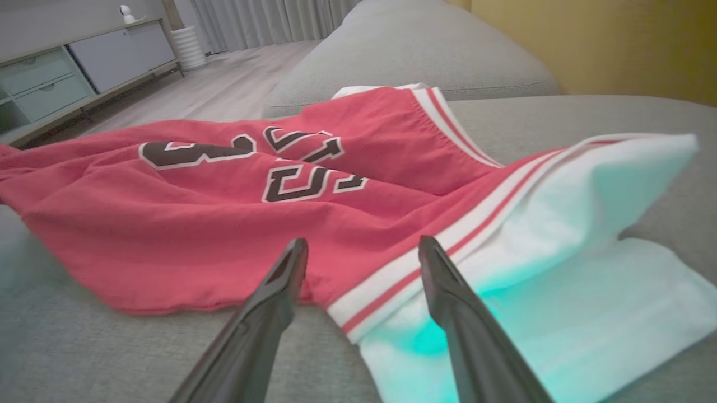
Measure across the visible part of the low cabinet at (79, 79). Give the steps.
True size ≈ 39.1 cm
Edges: (64, 42), (91, 106)
Apparent size = √((91 − 64)² + (106 − 42)²) = 69 px
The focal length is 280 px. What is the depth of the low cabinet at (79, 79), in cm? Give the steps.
Distance from the camera = focal length × true size / apparent size = 280 × 39.1 / 69 = 158.7 cm
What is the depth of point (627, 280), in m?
0.12
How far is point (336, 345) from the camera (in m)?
0.11
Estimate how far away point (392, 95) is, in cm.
17.2
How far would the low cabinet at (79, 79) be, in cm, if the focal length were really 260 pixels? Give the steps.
Distance from the camera = focal length × true size / apparent size = 260 × 39.1 / 69 = 147.3 cm
